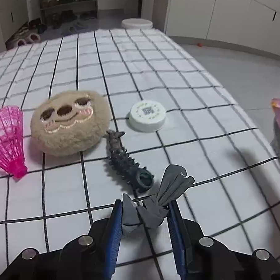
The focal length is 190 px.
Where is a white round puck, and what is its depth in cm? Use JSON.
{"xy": [148, 115], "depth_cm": 19.0}
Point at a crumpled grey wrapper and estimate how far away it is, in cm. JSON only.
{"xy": [170, 186], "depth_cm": 13.0}
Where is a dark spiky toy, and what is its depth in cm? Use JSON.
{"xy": [126, 164], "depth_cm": 15.2}
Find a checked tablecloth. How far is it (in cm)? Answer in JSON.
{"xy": [53, 75], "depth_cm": 25.0}
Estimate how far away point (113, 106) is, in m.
0.210
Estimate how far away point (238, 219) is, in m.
0.141
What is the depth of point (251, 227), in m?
0.137
